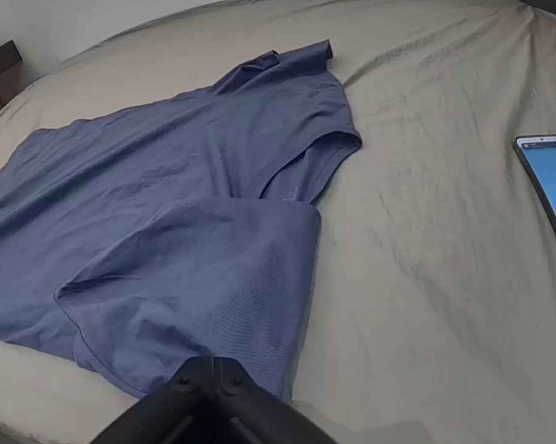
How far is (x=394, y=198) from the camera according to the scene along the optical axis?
1.019 feet

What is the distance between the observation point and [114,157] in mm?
458

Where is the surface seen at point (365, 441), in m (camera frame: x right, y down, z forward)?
(0.056, 0.126, 0.176)

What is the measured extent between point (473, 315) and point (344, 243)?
0.385ft

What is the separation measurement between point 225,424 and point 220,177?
0.308 meters

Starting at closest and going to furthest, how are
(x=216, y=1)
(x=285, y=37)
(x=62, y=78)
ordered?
(x=285, y=37) < (x=62, y=78) < (x=216, y=1)

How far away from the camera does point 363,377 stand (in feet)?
0.673

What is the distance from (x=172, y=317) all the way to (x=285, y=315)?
80 millimetres

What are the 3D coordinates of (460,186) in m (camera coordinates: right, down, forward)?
(0.174, -0.032, 0.305)

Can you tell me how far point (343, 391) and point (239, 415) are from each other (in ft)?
0.477

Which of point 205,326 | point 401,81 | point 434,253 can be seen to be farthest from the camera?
point 401,81

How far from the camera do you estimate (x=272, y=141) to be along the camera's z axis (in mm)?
400

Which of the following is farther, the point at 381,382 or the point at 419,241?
the point at 419,241

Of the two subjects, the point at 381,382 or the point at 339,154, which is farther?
the point at 339,154

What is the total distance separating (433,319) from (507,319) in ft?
0.186

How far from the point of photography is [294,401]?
20.2cm

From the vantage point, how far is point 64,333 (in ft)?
0.809

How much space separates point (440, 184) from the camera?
31.3cm

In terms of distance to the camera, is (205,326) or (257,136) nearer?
(205,326)

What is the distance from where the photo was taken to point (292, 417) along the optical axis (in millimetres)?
76

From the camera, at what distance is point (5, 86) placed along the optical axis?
141.7 centimetres

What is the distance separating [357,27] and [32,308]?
2.547ft

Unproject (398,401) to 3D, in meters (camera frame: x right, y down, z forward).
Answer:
(0.078, 0.107, 0.190)
